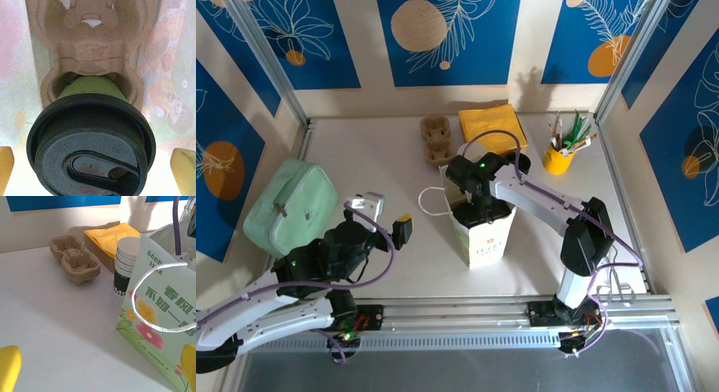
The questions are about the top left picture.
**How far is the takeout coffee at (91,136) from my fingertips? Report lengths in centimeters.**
1.4

